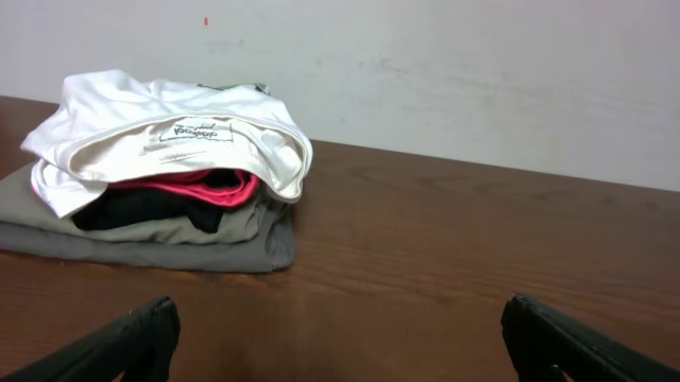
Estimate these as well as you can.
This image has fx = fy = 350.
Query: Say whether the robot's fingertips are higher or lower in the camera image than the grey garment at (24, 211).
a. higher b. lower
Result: b. lower
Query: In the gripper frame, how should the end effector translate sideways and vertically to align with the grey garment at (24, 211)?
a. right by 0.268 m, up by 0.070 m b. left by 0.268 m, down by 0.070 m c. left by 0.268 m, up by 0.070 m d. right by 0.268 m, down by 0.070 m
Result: b. left by 0.268 m, down by 0.070 m
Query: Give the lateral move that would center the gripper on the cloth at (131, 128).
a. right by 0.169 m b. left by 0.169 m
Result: b. left by 0.169 m
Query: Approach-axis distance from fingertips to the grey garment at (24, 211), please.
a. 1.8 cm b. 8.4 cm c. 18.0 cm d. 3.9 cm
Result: c. 18.0 cm
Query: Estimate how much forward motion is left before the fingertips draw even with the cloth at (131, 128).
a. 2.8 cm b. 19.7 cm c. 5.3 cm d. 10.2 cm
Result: b. 19.7 cm
